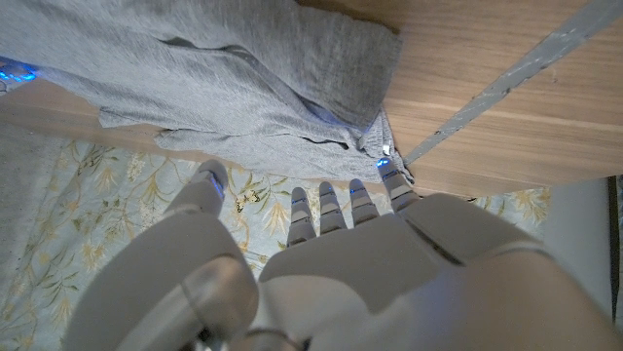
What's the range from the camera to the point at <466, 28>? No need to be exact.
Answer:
12 cm
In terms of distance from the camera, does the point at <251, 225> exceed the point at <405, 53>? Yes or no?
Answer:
yes
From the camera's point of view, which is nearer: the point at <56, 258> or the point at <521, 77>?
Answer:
the point at <521, 77>
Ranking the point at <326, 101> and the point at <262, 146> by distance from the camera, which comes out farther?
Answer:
the point at <262, 146>
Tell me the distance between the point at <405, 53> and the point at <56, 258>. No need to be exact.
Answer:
122 cm
